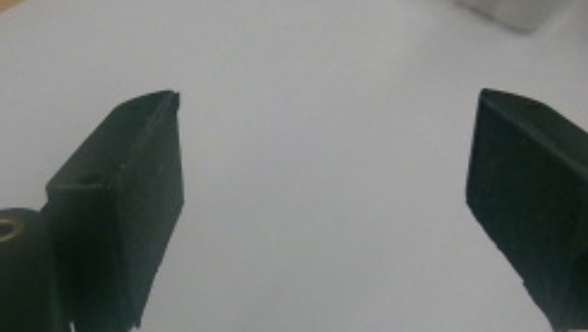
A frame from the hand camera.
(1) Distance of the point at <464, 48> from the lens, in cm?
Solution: 38 cm
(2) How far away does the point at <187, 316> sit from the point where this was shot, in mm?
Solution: 253 mm
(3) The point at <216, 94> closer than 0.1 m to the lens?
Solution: no
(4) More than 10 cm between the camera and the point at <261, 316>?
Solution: yes
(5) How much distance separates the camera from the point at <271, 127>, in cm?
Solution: 32 cm
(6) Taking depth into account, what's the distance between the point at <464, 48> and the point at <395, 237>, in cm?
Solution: 17 cm
